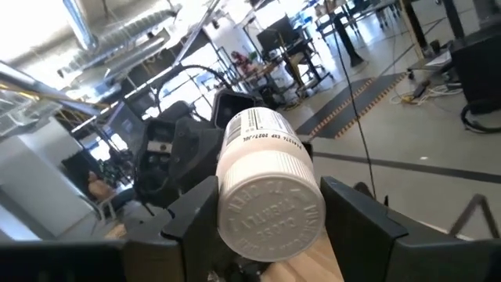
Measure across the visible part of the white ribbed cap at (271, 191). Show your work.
True size ≈ 4.7 cm
Edges: (271, 151), (271, 261)
Size in the image = 261 − 151 = 110 px
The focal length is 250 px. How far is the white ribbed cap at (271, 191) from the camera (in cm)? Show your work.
Distance from the camera = focal length × true size / size in the image = 250 × 4.7 / 110 = 10.7 cm
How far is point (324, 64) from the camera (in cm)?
467.4
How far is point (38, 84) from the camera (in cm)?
358.4
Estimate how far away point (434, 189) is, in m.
1.618
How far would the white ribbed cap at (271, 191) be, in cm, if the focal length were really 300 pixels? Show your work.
Distance from the camera = focal length × true size / size in the image = 300 × 4.7 / 110 = 12.8 cm
